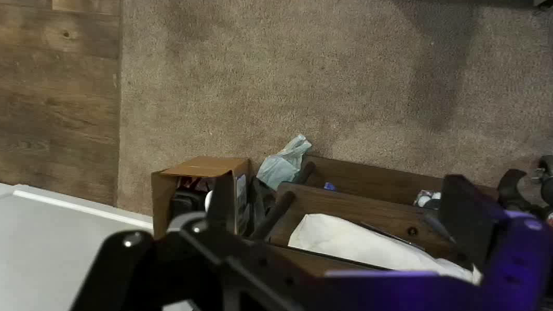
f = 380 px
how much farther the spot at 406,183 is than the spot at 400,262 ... 48 cm
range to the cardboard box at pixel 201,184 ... 120 cm
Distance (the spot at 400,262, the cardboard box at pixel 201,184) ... 66 cm
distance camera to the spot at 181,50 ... 130 cm
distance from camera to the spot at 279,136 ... 129 cm
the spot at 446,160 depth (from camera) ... 120 cm
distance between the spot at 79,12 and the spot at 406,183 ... 129 cm
